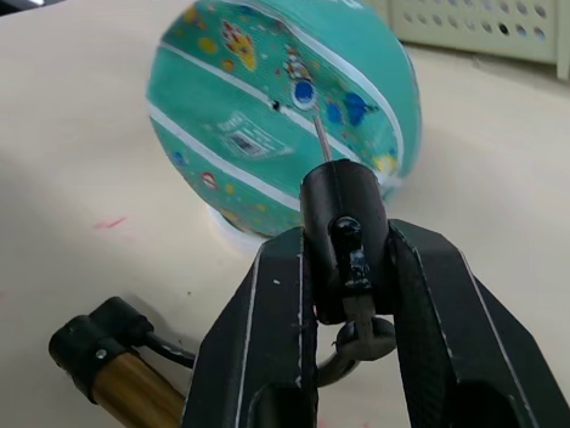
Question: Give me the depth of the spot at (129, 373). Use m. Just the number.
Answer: 0.231

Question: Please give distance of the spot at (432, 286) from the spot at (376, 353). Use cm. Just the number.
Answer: 3.3

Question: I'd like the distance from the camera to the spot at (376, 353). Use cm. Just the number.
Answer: 9.8

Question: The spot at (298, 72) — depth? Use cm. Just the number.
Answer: 26.5

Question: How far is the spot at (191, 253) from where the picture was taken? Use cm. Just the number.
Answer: 32.1

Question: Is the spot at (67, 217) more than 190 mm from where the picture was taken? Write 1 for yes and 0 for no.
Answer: 1

